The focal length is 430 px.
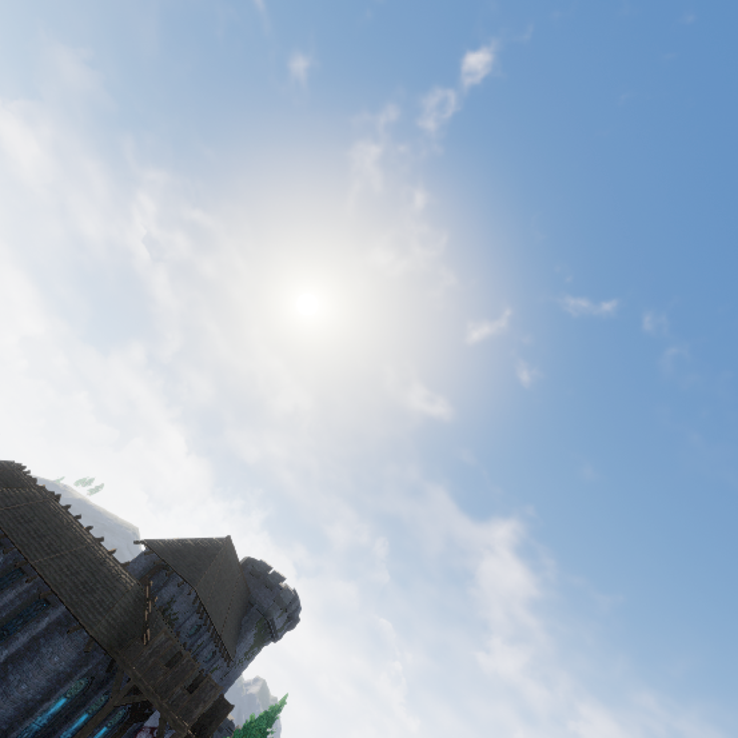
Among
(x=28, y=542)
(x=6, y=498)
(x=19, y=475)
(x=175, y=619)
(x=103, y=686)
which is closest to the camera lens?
(x=103, y=686)

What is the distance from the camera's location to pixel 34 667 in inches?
847

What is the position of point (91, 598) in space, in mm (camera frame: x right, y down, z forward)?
(-15898, 13165, 24345)

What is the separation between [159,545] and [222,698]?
1574 cm

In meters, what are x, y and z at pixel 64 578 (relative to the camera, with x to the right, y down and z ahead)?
(-17.88, 12.34, 25.08)

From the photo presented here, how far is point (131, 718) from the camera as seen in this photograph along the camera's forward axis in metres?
23.6

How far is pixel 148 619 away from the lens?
26.5m

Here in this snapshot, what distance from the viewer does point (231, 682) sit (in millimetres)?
44951

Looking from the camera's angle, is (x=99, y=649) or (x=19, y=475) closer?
(x=99, y=649)

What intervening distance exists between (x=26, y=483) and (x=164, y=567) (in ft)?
44.1

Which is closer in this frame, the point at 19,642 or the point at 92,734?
the point at 19,642

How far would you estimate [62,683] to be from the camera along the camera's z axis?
22.4m

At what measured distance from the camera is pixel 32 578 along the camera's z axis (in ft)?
80.7

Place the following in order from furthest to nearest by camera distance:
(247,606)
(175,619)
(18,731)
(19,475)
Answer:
(247,606)
(19,475)
(175,619)
(18,731)

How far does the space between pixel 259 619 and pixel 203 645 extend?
27.3ft

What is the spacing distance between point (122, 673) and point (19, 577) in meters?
8.67

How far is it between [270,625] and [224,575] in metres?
11.7

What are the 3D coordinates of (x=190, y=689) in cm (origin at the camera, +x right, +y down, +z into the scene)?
(-1064, 1901, 2483)

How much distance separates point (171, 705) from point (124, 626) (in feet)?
19.8

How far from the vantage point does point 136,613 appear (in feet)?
87.1

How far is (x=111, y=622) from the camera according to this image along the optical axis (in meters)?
24.1

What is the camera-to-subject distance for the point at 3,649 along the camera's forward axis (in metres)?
22.0

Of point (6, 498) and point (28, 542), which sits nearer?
point (28, 542)
